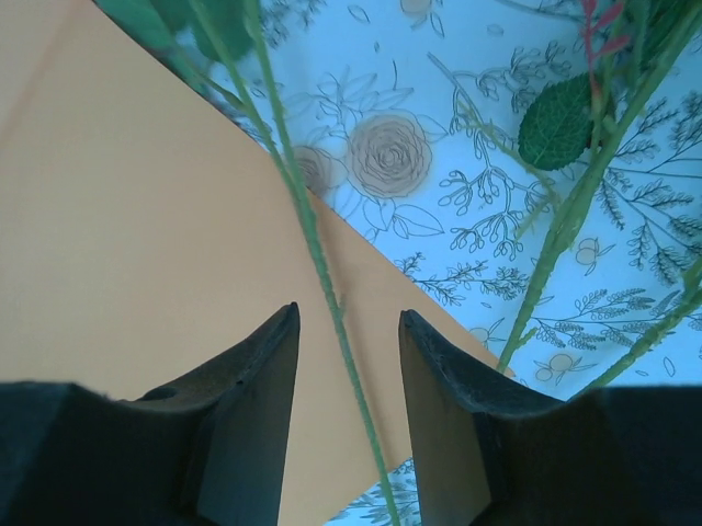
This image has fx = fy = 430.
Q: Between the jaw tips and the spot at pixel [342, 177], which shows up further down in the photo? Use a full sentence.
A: In the photo, the jaw tips appear further down.
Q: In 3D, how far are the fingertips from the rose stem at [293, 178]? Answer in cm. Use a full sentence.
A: Measured at the fingertips, my distance to the rose stem at [293, 178] is 8.7 cm.
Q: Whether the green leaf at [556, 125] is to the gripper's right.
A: Yes.
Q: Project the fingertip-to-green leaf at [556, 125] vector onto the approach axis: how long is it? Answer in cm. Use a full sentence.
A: Measured along the approach axis, the fingertips are short of the green leaf at [556, 125] by 7.7 cm.
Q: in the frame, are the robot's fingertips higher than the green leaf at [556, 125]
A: No.
